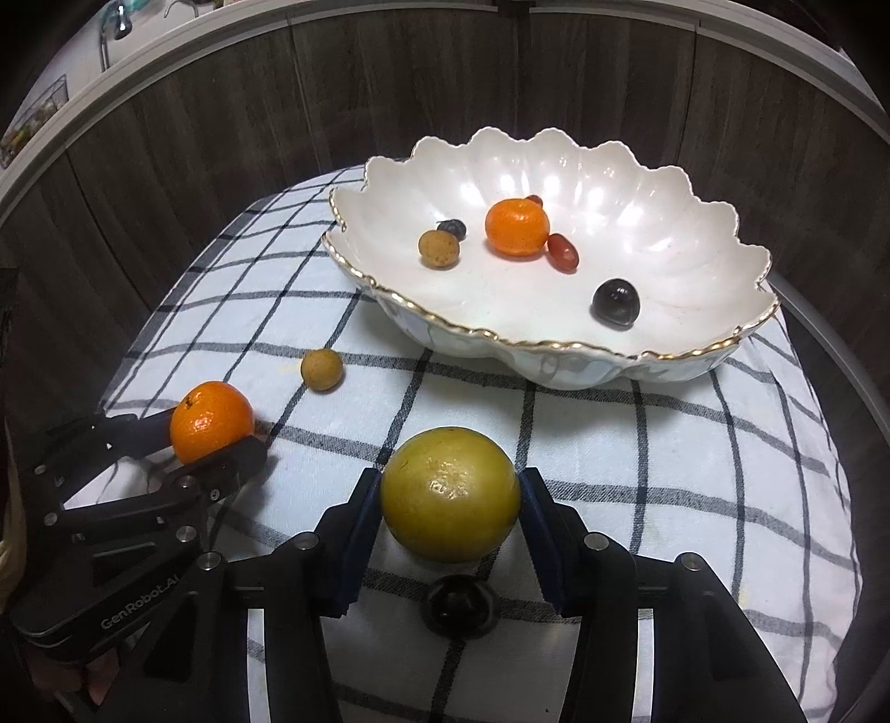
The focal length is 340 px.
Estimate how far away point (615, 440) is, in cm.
15.1
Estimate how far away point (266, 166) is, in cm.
42.2
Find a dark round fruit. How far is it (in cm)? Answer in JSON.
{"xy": [616, 300], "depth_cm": 17.2}
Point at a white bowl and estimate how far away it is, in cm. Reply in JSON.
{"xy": [634, 222], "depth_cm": 23.9}
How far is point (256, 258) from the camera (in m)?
0.269
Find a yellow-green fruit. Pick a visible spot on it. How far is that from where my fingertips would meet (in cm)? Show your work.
Where the fingertips would meet: pixel (452, 477), depth ≈ 12.9 cm
Yellow-green fruit: pixel (449, 488), depth ≈ 9.3 cm
Forward = object depth - fingertip depth = 9.3 - 12.9 = -3.6 cm
Right of the fingertips ≈ -0.1 cm
Down from the fingertips ≈ -0.7 cm
Total distance = sqrt(forward^2 + right^2 + down^2) = sqrt((-3.6)^2 + (-0.1)^2 + (-0.7)^2) = 3.7 cm
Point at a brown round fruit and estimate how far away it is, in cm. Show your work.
Location: (322, 365)
Opposite edges: (321, 348), (321, 391)
Size in the image = 391 - 348 = 43 px
Actual size ≈ 2.2 cm
Distance from the camera = focal length * actual size / size in the image = 340 * 2.2 / 43 = 17.4 cm
